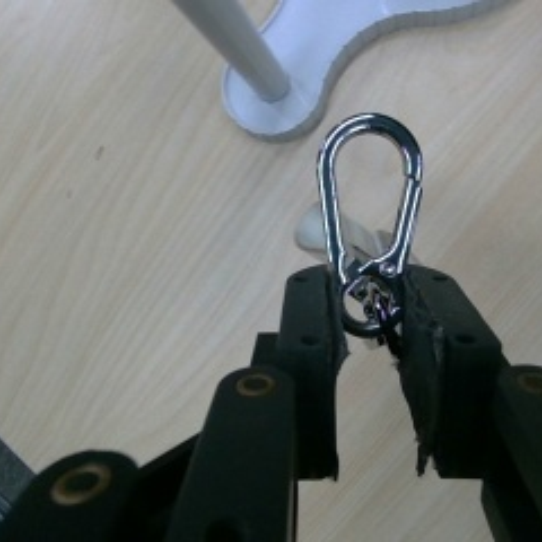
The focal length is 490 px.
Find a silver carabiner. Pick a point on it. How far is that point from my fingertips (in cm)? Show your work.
Where the fingertips would meet: pixel (369, 303), depth ~ 11.4 cm
Silver carabiner: pixel (376, 274), depth ~ 11.0 cm
Forward = object depth - fingertip depth = 11.0 - 11.4 = -0.4 cm
Right of the fingertips ~ 0.1 cm
Down from the fingertips ~ -0.7 cm
Distance = sqrt(forward**2 + right**2 + down**2) = sqrt((-0.4)**2 + 0.1**2 + (-0.7)**2) = 0.8 cm
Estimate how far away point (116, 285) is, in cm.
30.5
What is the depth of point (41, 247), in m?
0.315
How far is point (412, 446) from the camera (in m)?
0.273
